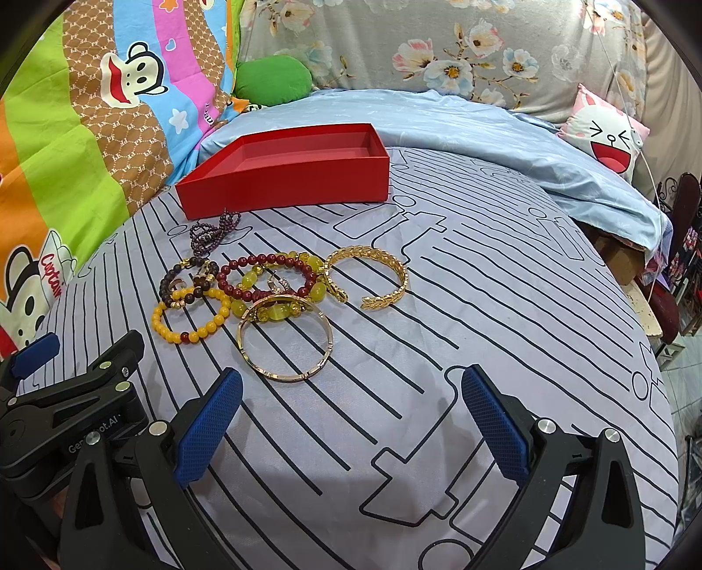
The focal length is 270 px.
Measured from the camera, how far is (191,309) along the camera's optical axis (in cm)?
18.2

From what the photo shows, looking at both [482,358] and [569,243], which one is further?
[569,243]

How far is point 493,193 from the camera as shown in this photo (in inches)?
12.09

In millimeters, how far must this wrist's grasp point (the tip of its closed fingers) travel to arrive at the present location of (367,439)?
36

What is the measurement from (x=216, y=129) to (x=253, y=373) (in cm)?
69.0

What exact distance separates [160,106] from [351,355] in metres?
0.60

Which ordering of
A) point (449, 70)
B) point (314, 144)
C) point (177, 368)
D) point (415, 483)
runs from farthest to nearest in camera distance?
point (449, 70) → point (314, 144) → point (177, 368) → point (415, 483)

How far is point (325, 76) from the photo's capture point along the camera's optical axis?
0.93m

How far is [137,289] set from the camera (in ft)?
0.65

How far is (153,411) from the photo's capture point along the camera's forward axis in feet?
0.40

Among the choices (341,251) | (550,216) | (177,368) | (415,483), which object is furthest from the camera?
(550,216)

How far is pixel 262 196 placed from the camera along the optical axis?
0.864 feet

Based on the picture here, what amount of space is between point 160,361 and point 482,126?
79.3cm

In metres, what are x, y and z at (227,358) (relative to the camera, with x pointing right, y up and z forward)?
(-0.076, -0.038, 0.152)

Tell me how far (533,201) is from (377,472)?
1.220ft

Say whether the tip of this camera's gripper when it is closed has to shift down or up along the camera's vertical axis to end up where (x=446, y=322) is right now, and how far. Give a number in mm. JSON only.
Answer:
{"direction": "up", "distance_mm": 20}

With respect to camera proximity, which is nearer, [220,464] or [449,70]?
[220,464]

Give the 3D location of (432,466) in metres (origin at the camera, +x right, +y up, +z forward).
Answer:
(0.038, -0.080, 0.105)

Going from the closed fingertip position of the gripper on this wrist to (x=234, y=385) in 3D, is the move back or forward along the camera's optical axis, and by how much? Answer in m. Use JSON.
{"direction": "back", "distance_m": 0.024}

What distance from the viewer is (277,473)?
0.343ft

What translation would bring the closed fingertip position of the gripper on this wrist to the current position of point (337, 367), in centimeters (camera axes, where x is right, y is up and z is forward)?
(-0.9, -0.4, 1.9)

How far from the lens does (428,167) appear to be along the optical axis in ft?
1.19

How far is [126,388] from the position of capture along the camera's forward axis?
0.07m

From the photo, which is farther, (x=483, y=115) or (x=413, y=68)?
(x=413, y=68)

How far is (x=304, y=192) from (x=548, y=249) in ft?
0.84

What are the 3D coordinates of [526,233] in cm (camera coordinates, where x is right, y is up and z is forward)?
(18.1, 6.4, 23.6)
